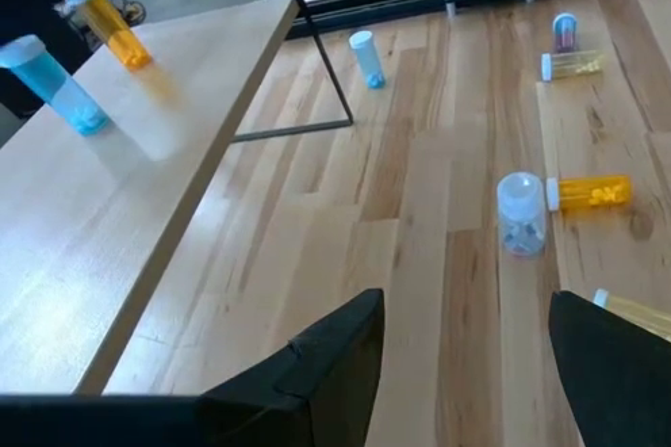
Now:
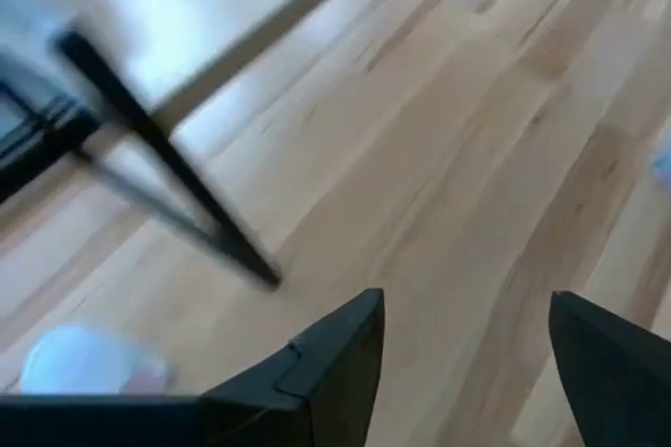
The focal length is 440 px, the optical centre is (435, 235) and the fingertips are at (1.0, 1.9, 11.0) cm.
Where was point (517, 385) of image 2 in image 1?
out of view
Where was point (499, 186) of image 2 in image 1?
[394, 317]
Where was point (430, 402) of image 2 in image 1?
out of view
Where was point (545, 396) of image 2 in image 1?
out of view
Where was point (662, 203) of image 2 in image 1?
[527, 270]
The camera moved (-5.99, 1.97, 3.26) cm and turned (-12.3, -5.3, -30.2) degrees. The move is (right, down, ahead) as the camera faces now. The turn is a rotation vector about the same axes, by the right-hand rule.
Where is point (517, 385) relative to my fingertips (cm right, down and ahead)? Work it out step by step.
In image 1: out of view, so can't triangulate
Depth ≈ 24.2 cm
Right of the camera = (x - centre x) · depth / focal length = (517 - 435) · 24.2 / 440 = 4.5 cm
Down from the camera = (y - centre y) · depth / focal length = (385 - 235) · 24.2 / 440 = 8.2 cm
Offset = (right, down, depth) - fingertips = (4.5, 8.2, 24.2) - (1.0, 1.9, 11.0) = (3.5, 6.3, 13.2) cm
Between the fingers? no
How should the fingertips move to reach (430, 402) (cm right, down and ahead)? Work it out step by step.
In image 1: out of view, so can't triangulate
Depth ≈ 23.8 cm
Right of the camera = (x - centre x) · depth / focal length = (430 - 435) · 23.8 / 440 = -0.3 cm
Down from the camera = (y - centre y) · depth / focal length = (402 - 235) · 23.8 / 440 = 9.0 cm
Offset = (right, down, depth) - fingertips = (-0.3, 9.0, 23.8) - (1.0, 1.9, 11.0) = (-1.3, 7.1, 12.8) cm
Between the fingers? no
